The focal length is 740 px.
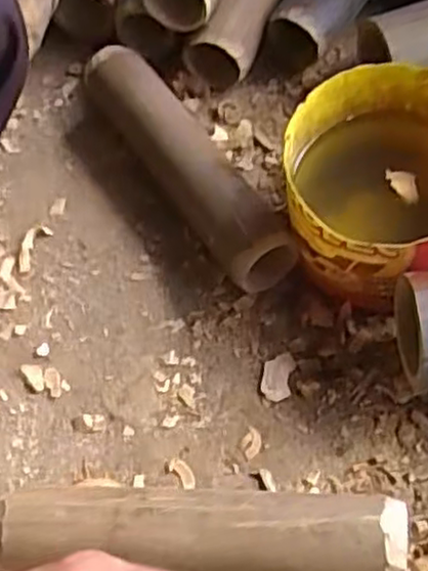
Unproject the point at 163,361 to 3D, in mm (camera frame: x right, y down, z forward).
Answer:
(-37, 56, 541)

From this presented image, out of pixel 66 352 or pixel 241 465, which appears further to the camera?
pixel 66 352

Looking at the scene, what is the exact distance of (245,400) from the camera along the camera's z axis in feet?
1.705

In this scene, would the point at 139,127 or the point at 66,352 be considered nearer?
the point at 66,352

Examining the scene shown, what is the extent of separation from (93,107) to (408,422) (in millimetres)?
361

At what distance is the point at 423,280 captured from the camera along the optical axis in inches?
18.12

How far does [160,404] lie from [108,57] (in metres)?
0.282

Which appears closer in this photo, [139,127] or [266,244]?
[266,244]

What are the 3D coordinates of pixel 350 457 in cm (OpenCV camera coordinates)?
(9.3, 11.8, 49.4)

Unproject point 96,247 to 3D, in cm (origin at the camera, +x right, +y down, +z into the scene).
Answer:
(-9.1, -2.9, 59.7)

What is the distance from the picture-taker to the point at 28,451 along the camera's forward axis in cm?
52.2

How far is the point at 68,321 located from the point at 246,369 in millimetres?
141

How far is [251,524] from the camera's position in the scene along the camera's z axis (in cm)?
41.8

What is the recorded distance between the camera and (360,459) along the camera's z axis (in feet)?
1.612

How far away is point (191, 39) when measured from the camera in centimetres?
62.3

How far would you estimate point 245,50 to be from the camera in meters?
0.621

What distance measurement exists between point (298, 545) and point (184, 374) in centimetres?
16.8

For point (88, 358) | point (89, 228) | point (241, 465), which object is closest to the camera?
point (241, 465)

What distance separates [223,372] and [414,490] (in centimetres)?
15.6

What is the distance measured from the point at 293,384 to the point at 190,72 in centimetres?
28.9

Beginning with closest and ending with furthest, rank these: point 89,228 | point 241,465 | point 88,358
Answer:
point 241,465 → point 88,358 → point 89,228

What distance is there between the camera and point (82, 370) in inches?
21.56

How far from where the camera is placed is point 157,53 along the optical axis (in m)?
0.668
